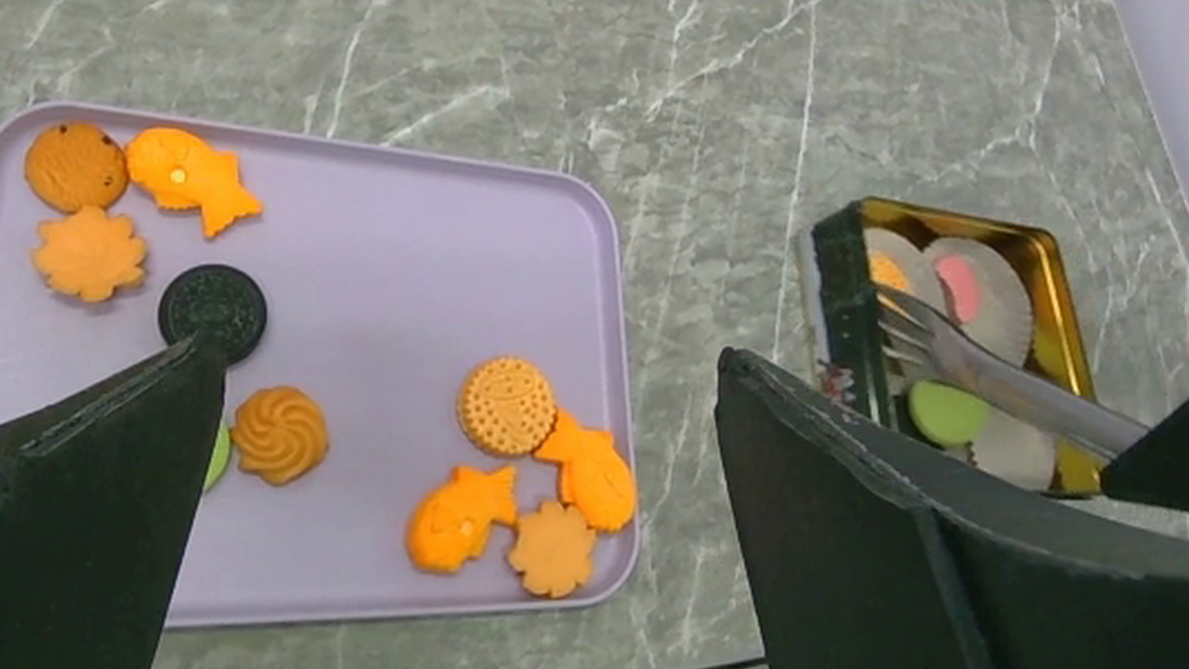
### If the camera pans right, does the orange cookie at pixel (76, 170) leave the frame earlier or later than whatever is at the centre right now?
earlier

### Does the purple tray at pixel (403, 265) come after or before the image centre in a right-to-left scan?
after

### If the green cookie at pixel (952, 418) is struck on the side facing away from the orange cookie at pixel (76, 170), which way does it get knocked from the camera's view, right or left?
left

